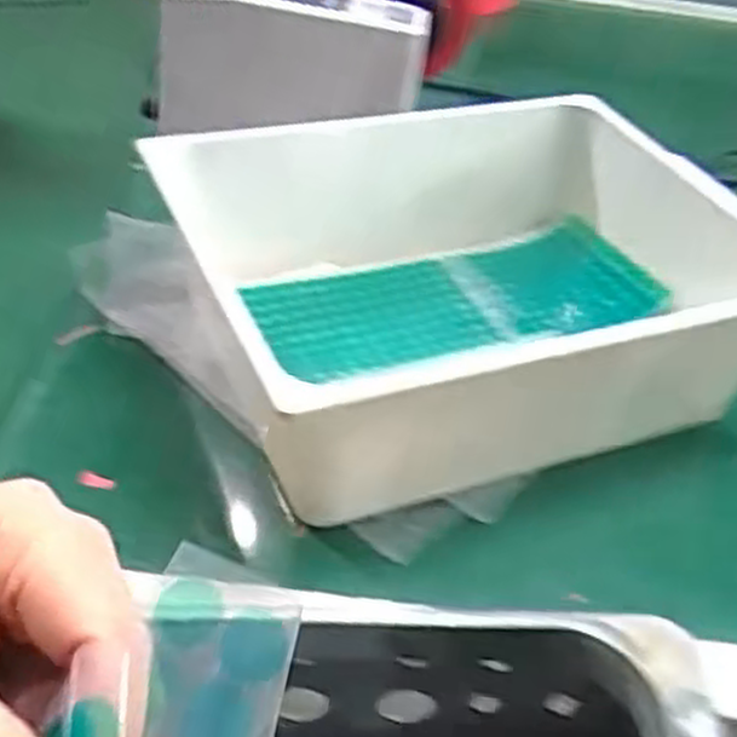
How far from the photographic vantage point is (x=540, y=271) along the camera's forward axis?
0.72m

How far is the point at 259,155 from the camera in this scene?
0.68 m

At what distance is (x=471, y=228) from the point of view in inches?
30.11

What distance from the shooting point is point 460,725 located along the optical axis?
437mm

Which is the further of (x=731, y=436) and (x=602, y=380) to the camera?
(x=731, y=436)

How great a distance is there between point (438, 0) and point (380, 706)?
664 millimetres

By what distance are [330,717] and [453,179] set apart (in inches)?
17.08

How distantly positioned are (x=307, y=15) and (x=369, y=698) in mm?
541

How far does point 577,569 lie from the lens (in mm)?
540

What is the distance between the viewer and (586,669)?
34.7 centimetres

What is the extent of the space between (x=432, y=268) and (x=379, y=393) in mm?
274

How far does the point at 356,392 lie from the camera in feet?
1.50

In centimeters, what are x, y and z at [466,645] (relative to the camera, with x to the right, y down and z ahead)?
(3.7, 10.3, 35.5)

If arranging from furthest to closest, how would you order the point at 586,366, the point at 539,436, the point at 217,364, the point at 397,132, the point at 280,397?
the point at 397,132, the point at 217,364, the point at 539,436, the point at 586,366, the point at 280,397

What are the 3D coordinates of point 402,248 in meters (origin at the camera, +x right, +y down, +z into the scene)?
(0.028, -0.097, 0.781)

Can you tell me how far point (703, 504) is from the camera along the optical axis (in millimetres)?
571

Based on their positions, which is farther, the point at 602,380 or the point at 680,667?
the point at 602,380

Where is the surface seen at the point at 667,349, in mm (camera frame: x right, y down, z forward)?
(168, -11, 533)

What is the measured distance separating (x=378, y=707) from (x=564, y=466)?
0.22 meters

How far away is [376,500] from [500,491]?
86 millimetres

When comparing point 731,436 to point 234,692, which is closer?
point 234,692

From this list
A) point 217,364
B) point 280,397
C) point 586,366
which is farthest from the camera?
point 217,364

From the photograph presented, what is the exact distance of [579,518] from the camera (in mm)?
562
